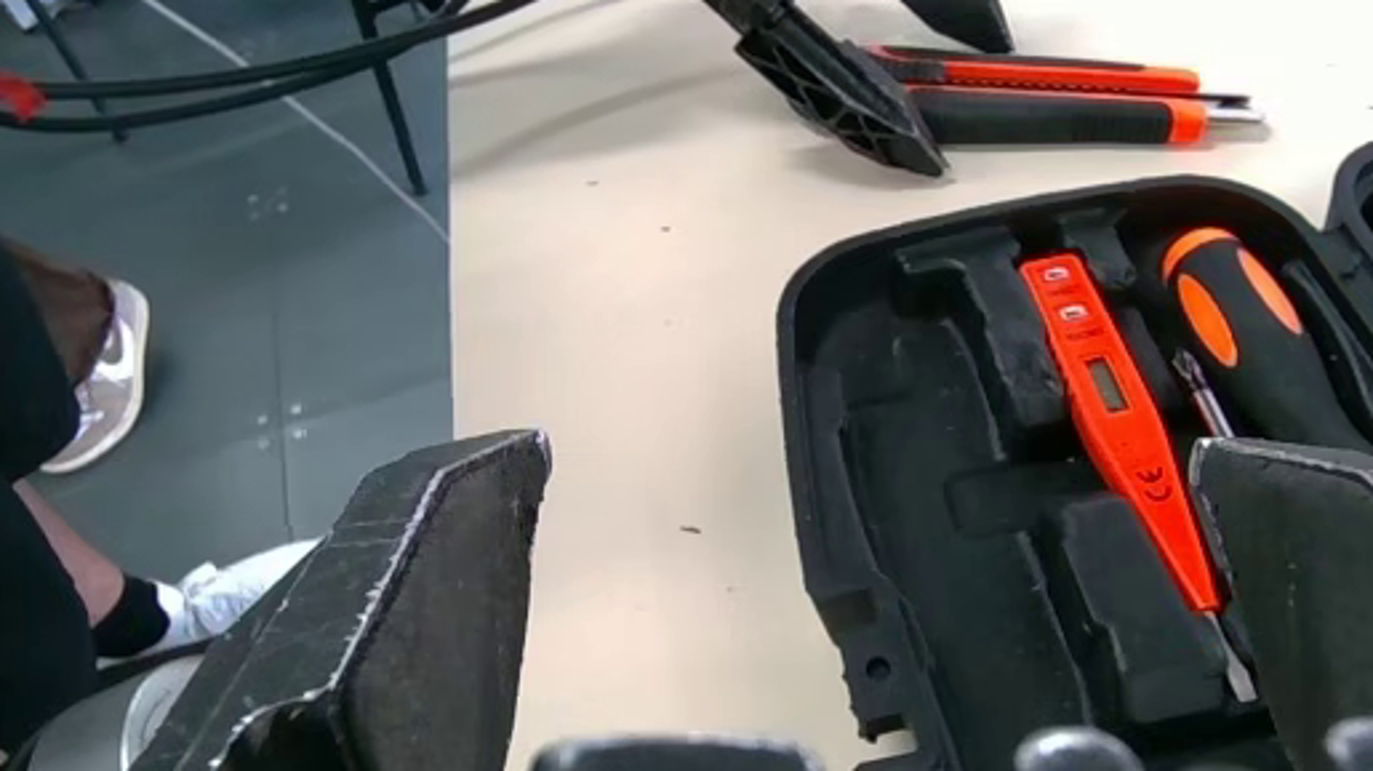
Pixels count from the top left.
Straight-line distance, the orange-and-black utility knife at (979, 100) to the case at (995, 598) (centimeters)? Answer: The vector from the orange-and-black utility knife at (979, 100) to the case at (995, 598) has a length of 17.6 cm.
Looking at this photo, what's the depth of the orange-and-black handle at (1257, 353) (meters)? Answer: The camera is separated from the orange-and-black handle at (1257, 353) by 0.248 m.
